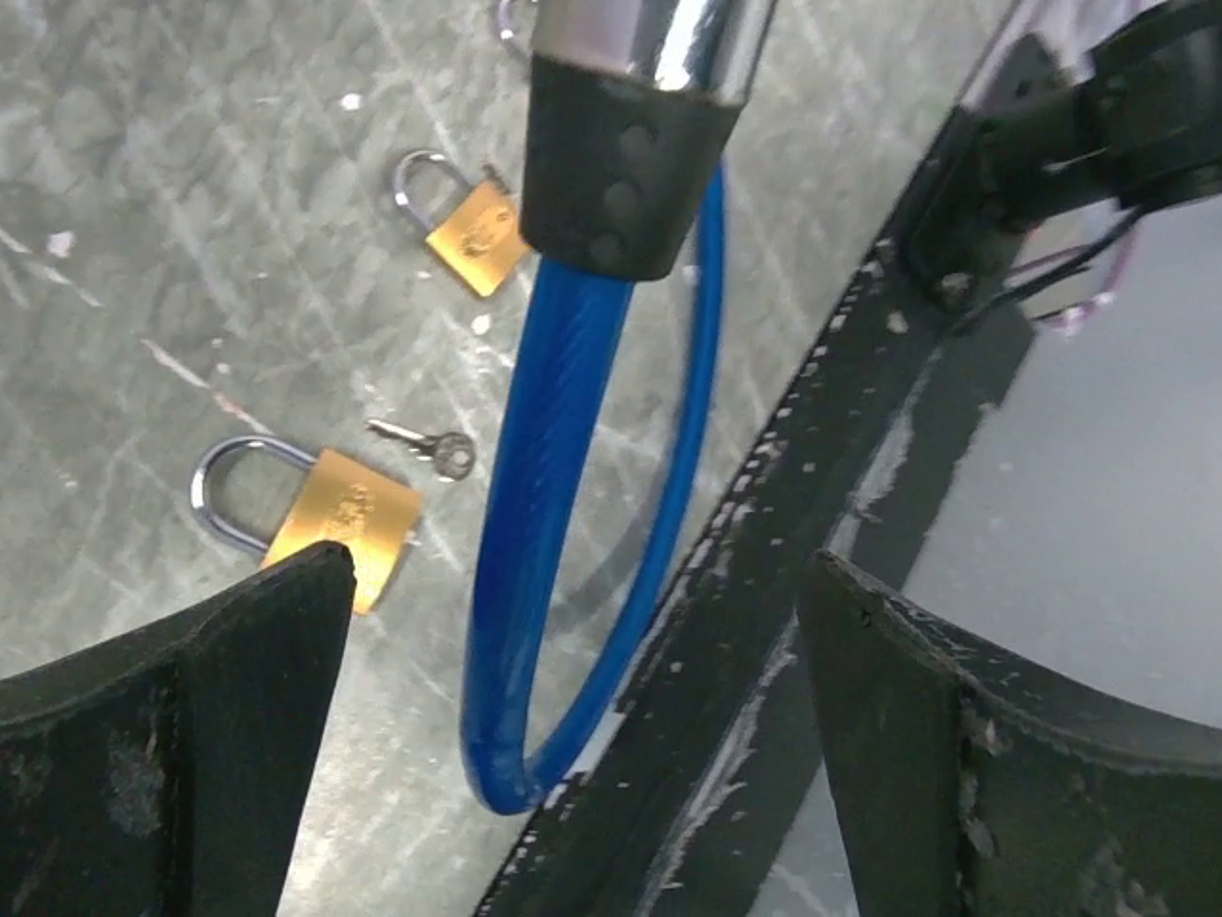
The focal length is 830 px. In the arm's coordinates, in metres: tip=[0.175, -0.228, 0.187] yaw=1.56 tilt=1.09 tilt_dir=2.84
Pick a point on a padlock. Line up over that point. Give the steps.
Padlock: at (354, 507)
Spot straight below the gripper: (373, 564)
Gap right in the picture ≈ -0.007 m
Gap up in the picture ≈ 0.019 m
Picture right, in the arm's axes = (cos(yaw), sin(yaw)) = (cos(1.56), sin(1.56)) = (0.011, 1.000)
Picture up, in the arm's axes = (-sin(yaw), cos(yaw)) = (-1.000, 0.011)
Move = gap right × picture right + gap up × picture up = -0.007 × (0.011, 1.000) + 0.019 × (-1.000, 0.011) = (-0.019, -0.007) m
New position = tip + move = (0.175, -0.228) + (-0.019, -0.007) = (0.156, -0.235) m
Length of the move = √((-0.019)² + (-0.007)²) = 0.02025 m
Lined up to begin with (within 0.02 m)? 0.02025 ≥ 0.02, so no
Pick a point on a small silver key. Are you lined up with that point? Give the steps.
Small silver key: at (443, 449)
Spot straight below the gripper: (373, 564)
Gap right in the picture ≈ 0.029 m
Gap up in the picture ≈ 0.044 m
Picture right, in the arm's axes = (cos(yaw), sin(yaw)) = (cos(1.56), sin(1.56)) = (0.011, 1.000)
Picture up, in the arm's axes = (-sin(yaw), cos(yaw)) = (-1.000, 0.011)
Move = gap right × picture right + gap up × picture up = 0.029 × (0.011, 1.000) + 0.044 × (-1.000, 0.011) = (-0.044, 0.029) m
New position = tip + move = (0.175, -0.228) + (-0.044, 0.029) = (0.131, -0.199) m
Length of the move = √((-0.044)² + 0.029²) = 0.053 m
Lined up (within 0.02 m)? 0.053 ≥ 0.02, so no
